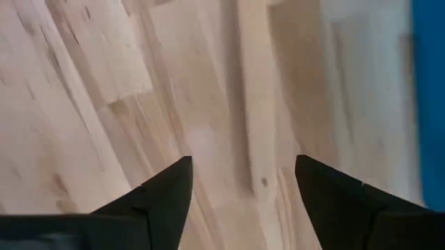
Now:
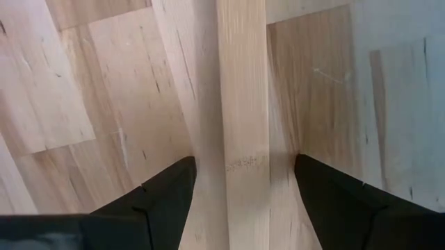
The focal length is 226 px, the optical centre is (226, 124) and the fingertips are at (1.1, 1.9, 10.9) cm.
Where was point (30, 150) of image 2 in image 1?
[106, 101]
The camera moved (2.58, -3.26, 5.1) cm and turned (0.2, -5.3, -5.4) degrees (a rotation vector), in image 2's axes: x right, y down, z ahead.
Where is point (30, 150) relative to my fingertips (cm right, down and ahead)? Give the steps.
In image 1: (106, 101)
Lens distortion: small
Without the rotation = (106, 101) rotated by (-0.2, 5.3, 5.4) degrees = (134, 93)
Parallax in x = 134 − 30 = 104 px
Pixels from centre = 134 − 226 = -92 px
Depth = (focal length × move right − pixels from centre × move ahead) / parallax = (226 × 2.58 − (-92) × 5.1) / 104 = (583.08 − (-469.2)) / 104 = 1052.28 / 104 = 10.1 cm
Right of the camera = (x − centre x) × depth / focal length = (30 − 226) × 10.1 / 226 = -8.8 cm
Down from the camera = (y − centre y) × depth / focal length = (150 − 124) × 10.1 / 226 = 1.2 cm
Offset = (right, down, depth) − fingertips = (-8.8, 1.2, 10.1) − (1.1, 1.9, 10.9) = (-9.9, -0.7, -0.8) cm
Between the fingers? no
